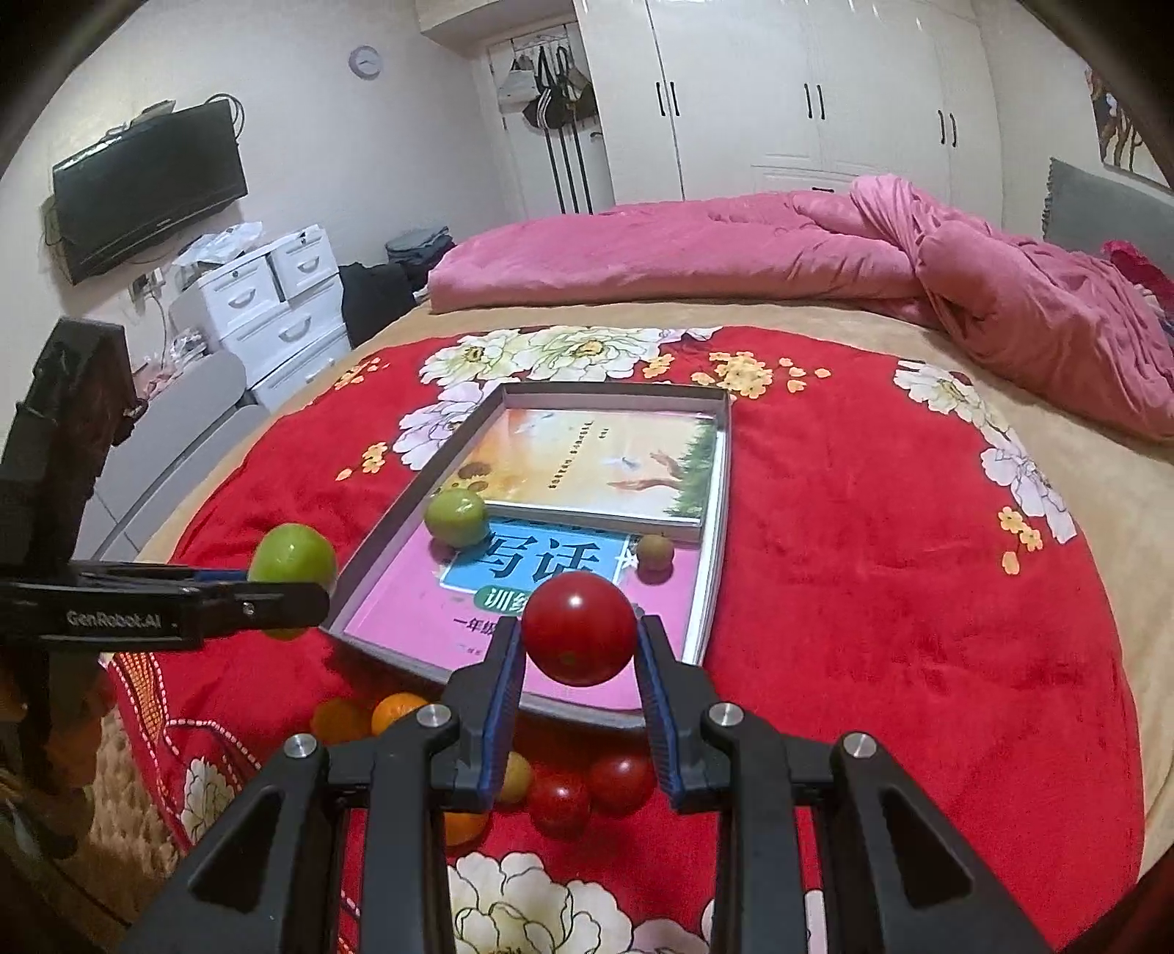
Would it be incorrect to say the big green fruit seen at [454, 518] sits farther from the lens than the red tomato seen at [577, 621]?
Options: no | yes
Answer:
no
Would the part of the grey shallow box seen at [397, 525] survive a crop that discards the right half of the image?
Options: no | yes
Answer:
yes
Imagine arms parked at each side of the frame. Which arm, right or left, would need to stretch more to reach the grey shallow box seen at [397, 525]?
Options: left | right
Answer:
right
